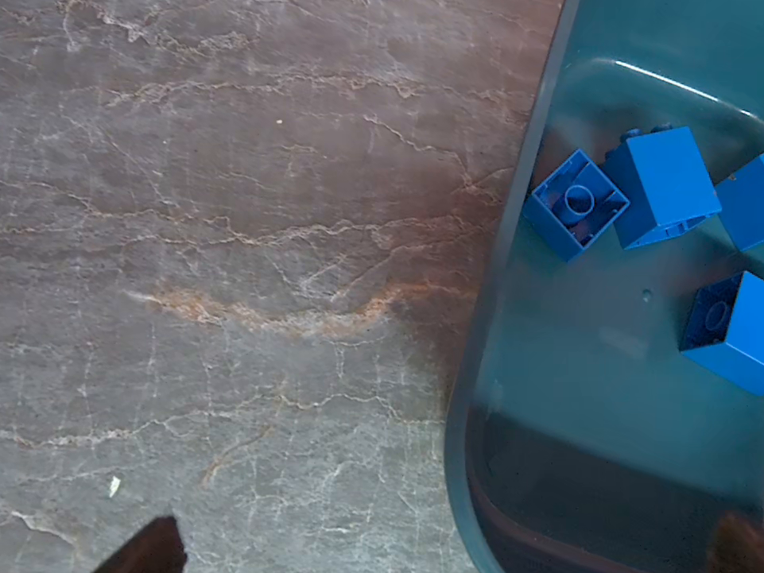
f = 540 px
Q1. If the gripper visits the blue square brick @ (x=655, y=165) and then comes home, is the outward part of the trip rightward as seen from the wrist camera?
A1. yes

Q2. If this photo were rotated 360 degrees, which side would the blue square brick @ (x=655, y=165) be on, right or left?
A2. right

